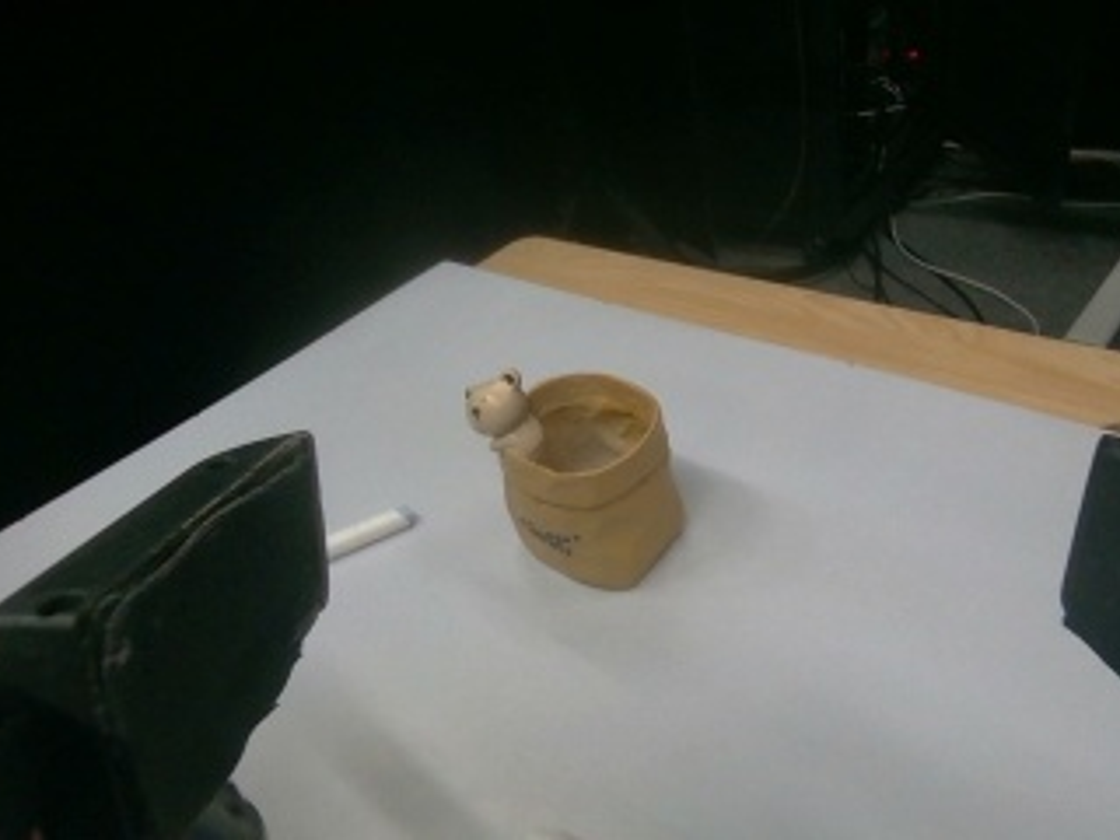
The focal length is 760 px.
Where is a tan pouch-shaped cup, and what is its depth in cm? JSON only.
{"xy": [593, 491], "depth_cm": 31.7}
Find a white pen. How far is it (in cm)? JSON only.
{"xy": [386, 523], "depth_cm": 41.2}
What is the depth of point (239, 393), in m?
0.579
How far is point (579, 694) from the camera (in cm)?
31.9
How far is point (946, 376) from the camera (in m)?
0.462
